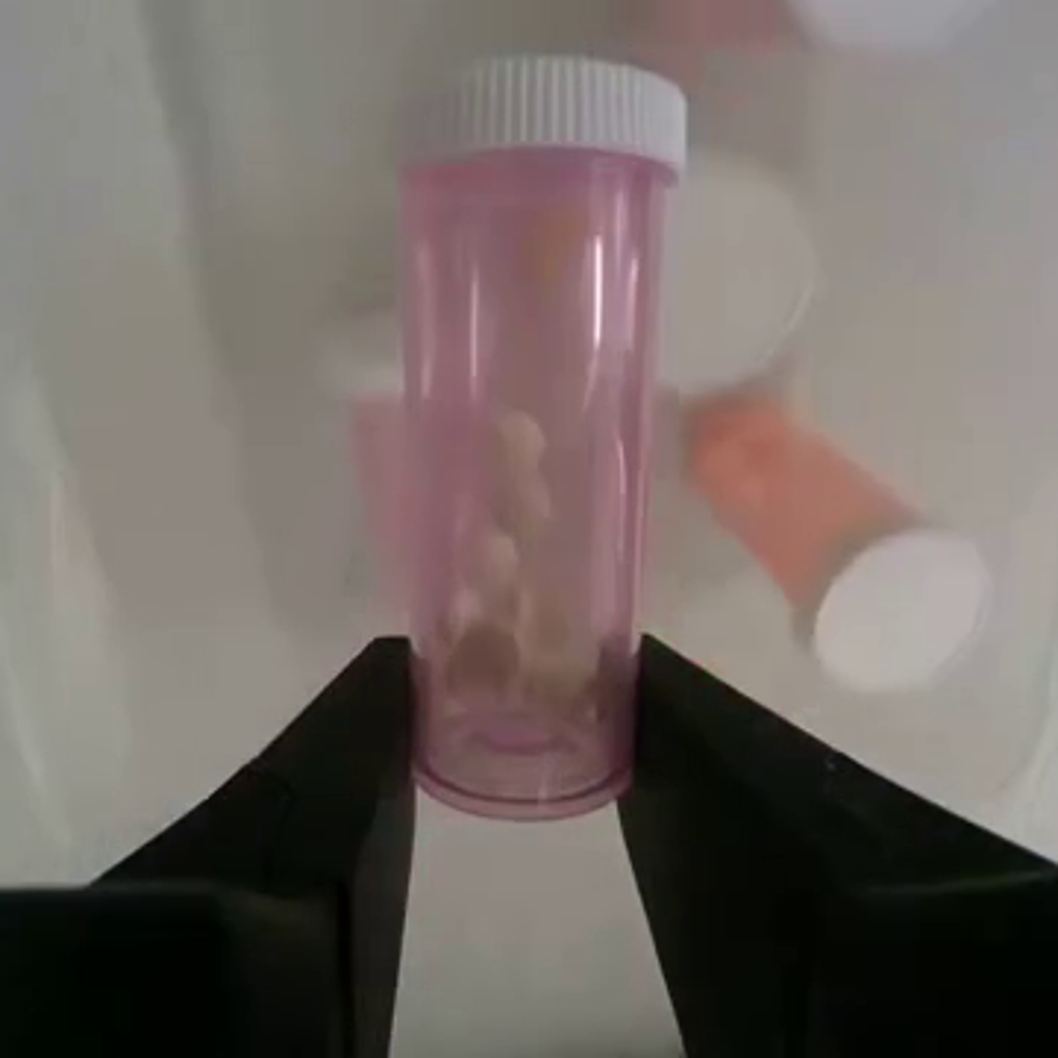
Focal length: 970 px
- Asked which side of the small pinkish bottle @ (545, 163) the white cap @ (897, 618) is on, which answer would be a lie, right or left?
- left
- Does `assert z(the white cap @ (897, 618)) >= z(the small pinkish bottle @ (545, 163))` pass, with z the distance along the camera's optical axis?
- yes
- Suppose the small pinkish bottle @ (545, 163) was accidentally set down in the white cap @ (897, 618)'s spot. To return it, should it go right or left in this view?
- left
- To focus on the small pinkish bottle @ (545, 163) instead of the white cap @ (897, 618), should a photographer set the lens nearer or farther?
- nearer
